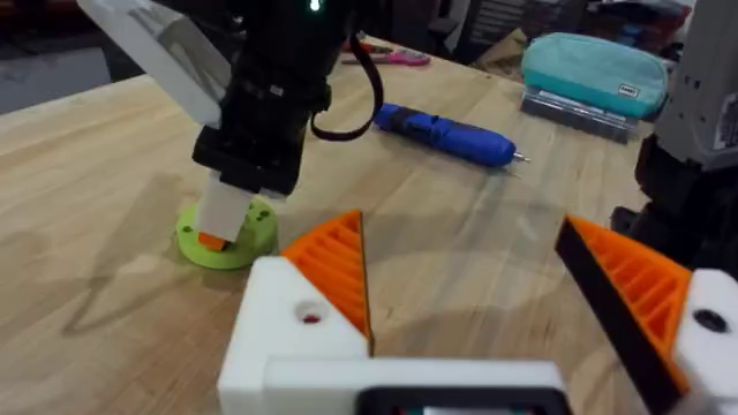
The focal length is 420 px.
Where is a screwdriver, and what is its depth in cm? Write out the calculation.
Location: (444, 130)
Edge pixels: (441, 151), (452, 120)
Apparent size = √((452 - 441)² + (151 - 120)²) = 33 px
Physical size ≈ 4.5 cm
Distance = focal length × physical size / apparent size = 420 × 4.5 / 33 = 57.3 cm
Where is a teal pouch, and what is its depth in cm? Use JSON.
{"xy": [594, 69], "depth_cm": 72.6}
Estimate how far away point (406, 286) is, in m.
0.383
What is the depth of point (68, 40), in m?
1.280
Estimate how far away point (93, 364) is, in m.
0.284
